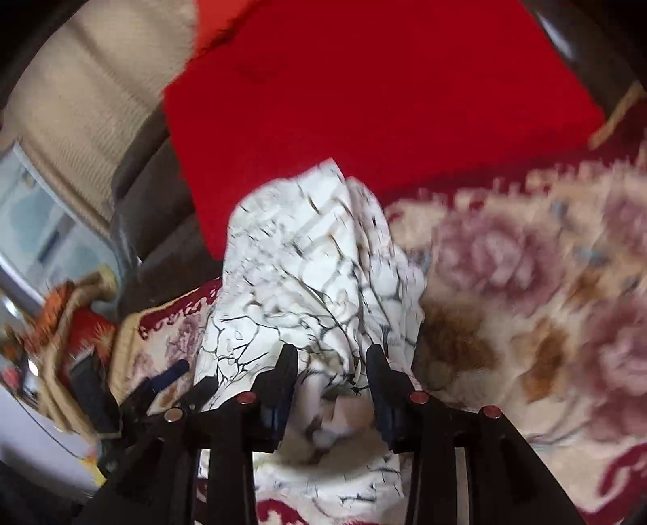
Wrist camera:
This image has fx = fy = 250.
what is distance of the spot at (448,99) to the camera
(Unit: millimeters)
266 mm.
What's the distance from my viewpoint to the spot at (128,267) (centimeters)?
74.6 cm.
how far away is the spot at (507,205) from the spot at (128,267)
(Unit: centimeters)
111.0 cm.
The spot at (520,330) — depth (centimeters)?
12.7 cm.
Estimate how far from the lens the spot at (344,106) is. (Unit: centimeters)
32.6 cm.
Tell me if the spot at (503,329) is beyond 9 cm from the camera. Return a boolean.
True
